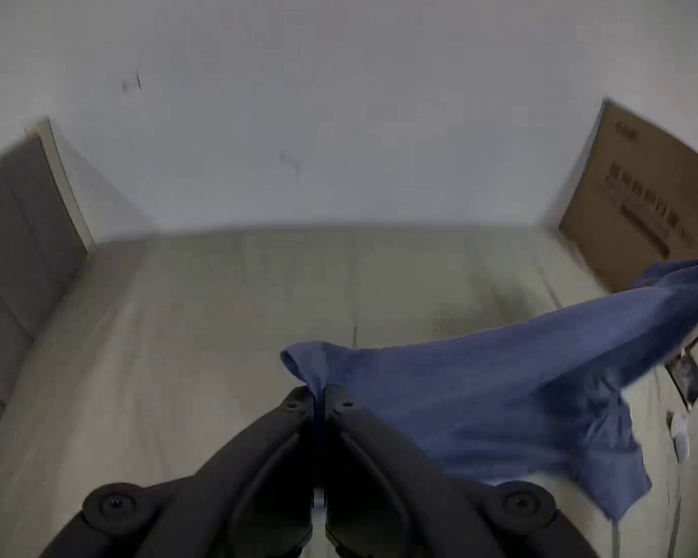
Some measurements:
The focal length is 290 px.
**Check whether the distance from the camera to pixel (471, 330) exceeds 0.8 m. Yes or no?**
No

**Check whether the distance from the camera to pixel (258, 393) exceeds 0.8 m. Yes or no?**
No

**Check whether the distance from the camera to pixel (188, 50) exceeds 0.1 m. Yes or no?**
Yes

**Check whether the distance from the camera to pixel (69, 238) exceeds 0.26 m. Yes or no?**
Yes

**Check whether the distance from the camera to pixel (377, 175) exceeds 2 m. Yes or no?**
No

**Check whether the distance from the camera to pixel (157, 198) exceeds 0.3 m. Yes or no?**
Yes

